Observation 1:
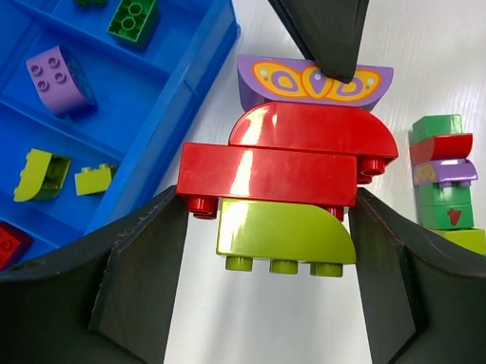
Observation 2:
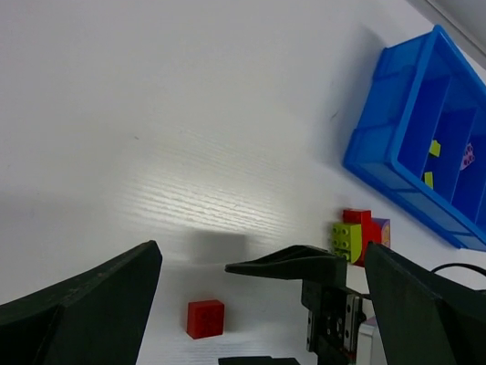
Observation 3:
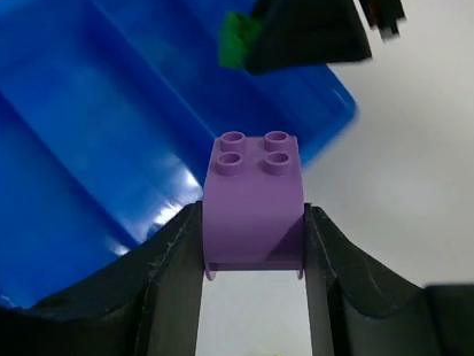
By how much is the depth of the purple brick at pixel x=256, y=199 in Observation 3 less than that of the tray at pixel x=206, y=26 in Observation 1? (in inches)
5.9

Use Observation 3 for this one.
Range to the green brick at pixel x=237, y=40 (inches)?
10.9

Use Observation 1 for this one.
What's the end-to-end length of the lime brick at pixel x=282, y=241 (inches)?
1.8

